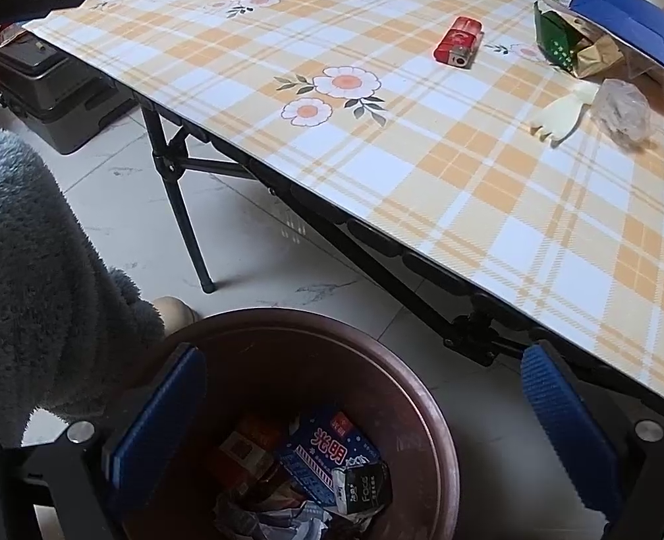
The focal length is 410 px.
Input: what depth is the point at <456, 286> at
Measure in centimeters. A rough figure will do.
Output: 15
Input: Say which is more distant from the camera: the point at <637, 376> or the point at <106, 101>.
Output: point at <106, 101>
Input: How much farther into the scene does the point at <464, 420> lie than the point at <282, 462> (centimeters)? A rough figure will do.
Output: 20
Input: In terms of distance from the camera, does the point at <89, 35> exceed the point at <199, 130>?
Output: Yes
